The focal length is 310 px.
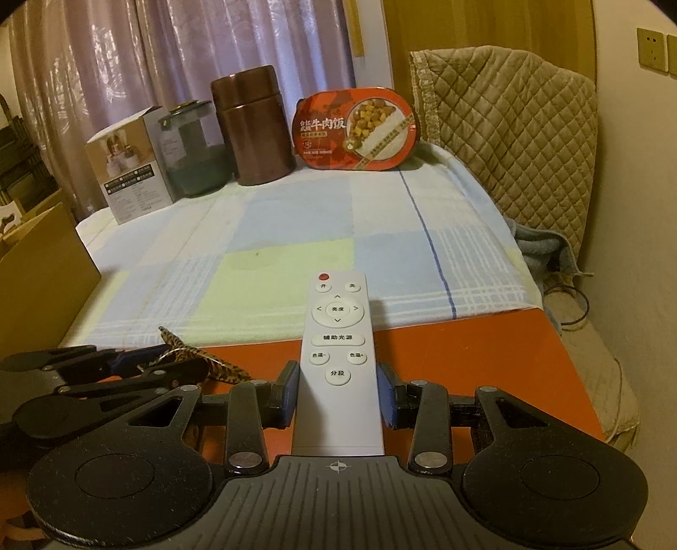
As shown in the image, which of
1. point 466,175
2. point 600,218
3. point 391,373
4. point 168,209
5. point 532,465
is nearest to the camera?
point 532,465

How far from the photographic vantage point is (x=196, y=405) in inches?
3.10

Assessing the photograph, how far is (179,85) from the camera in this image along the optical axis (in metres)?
1.045

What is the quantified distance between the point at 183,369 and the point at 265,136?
0.400 metres

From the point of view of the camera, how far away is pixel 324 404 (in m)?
0.122

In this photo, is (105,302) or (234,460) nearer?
(234,460)

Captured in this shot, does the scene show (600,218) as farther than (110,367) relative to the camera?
Yes

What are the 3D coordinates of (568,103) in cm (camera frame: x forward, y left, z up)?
(40.8, -44.8, 36.7)

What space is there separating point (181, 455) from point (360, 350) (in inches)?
3.94

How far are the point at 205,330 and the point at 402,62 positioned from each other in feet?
1.753

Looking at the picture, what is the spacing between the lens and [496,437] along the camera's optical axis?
0.060 m

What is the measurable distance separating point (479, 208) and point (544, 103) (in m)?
0.345

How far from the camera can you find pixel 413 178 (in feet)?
1.355

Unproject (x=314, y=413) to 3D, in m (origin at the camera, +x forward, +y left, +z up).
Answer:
(0.119, 0.009, -0.048)

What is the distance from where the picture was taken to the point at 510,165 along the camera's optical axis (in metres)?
0.503

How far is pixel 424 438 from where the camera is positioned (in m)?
0.066

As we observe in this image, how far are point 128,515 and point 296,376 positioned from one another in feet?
0.308

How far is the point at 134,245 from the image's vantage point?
1.359 feet

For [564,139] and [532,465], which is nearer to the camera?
[532,465]

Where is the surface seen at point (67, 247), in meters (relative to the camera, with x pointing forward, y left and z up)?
(0.294, 0.350, 0.058)

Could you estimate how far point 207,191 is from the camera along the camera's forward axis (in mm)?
507

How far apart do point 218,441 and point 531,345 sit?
0.218 m

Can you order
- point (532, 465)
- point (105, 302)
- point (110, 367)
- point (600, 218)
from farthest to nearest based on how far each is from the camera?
1. point (600, 218)
2. point (105, 302)
3. point (110, 367)
4. point (532, 465)
